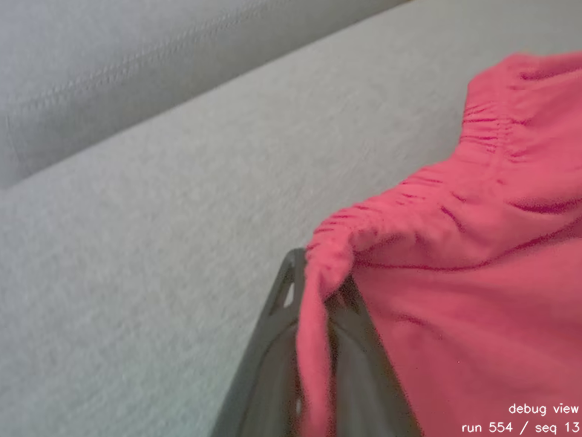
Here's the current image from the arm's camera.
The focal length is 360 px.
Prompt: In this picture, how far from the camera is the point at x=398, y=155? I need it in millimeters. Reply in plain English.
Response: I'd say 199 mm.

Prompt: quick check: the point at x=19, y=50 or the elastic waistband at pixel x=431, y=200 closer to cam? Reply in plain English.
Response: Looks like the elastic waistband at pixel x=431, y=200.

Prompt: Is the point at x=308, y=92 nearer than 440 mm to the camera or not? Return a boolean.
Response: True

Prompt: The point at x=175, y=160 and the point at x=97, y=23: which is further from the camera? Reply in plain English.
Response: The point at x=97, y=23 is the farther one.

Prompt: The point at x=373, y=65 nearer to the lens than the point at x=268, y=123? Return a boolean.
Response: False

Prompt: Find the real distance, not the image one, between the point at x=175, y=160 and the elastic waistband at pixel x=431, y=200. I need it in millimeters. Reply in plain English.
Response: About 145 mm, straight-line.

